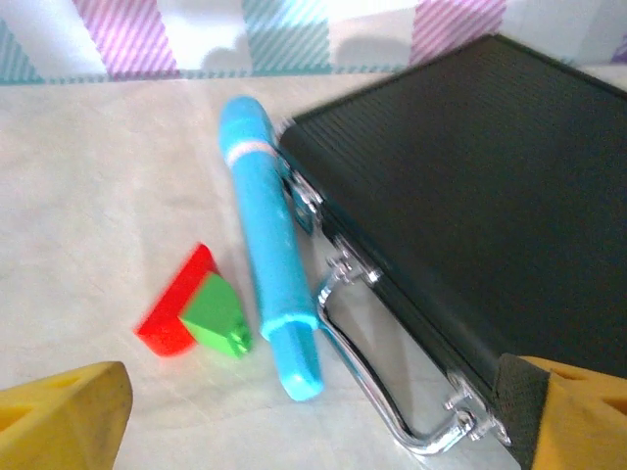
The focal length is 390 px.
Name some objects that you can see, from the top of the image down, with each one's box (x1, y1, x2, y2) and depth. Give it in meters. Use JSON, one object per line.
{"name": "black briefcase", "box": [277, 35, 627, 469], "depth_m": 0.199}
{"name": "blue marker", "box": [219, 96, 323, 400], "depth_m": 0.202}
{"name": "red block", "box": [134, 244, 217, 356], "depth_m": 0.203}
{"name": "green block", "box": [180, 273, 252, 358], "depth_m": 0.204}

